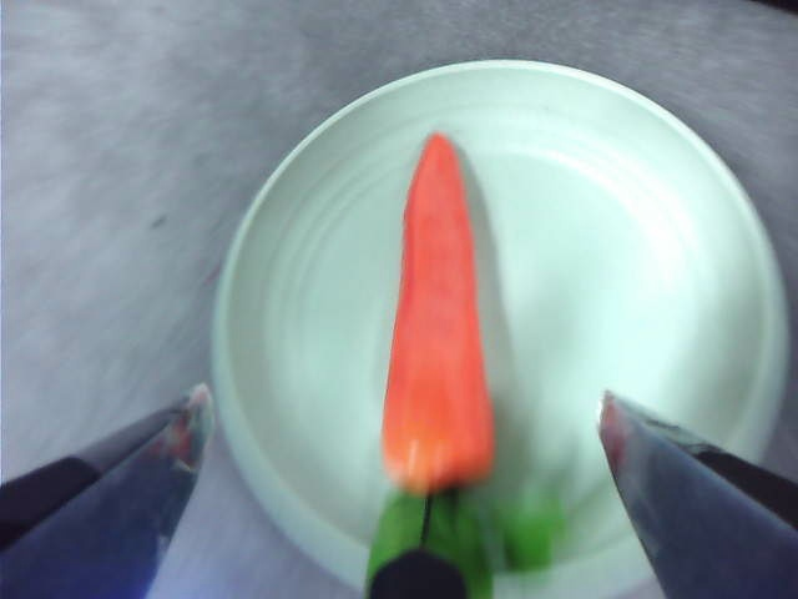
**In which horizontal direction must the plate at (624, 250) be translated to be centred in the frame?**
Left

**Taking the carrot at (437, 336) as the reference point, is the plate at (624, 250) to the right or to the left in the picture?**
Right

**I need the gripper to get closer to the plate at (624, 250). In the image, should it go down or up?**
Up

